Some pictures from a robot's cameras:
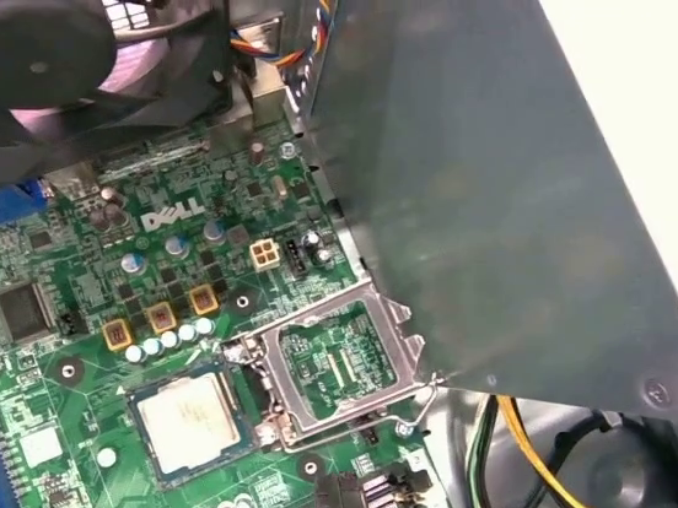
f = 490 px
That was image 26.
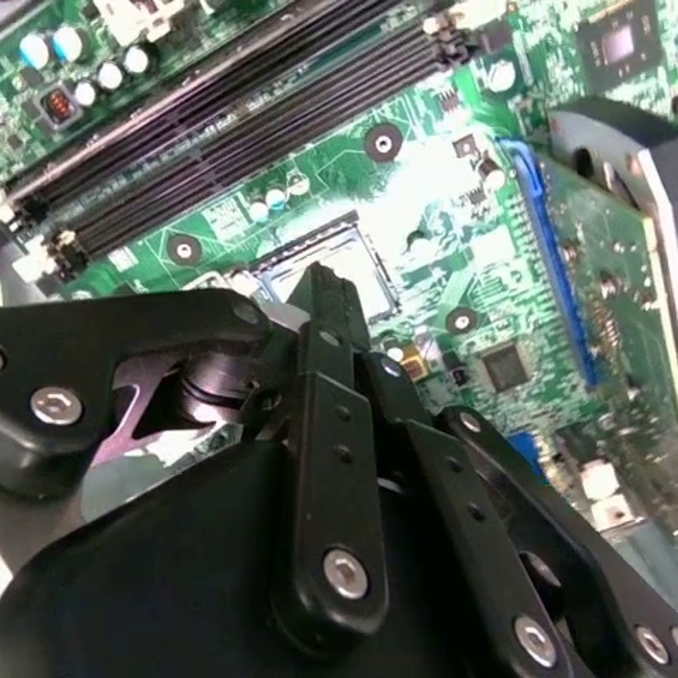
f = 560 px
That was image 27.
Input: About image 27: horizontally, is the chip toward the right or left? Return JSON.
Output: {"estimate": "right"}
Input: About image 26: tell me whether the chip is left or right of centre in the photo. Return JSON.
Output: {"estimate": "left"}
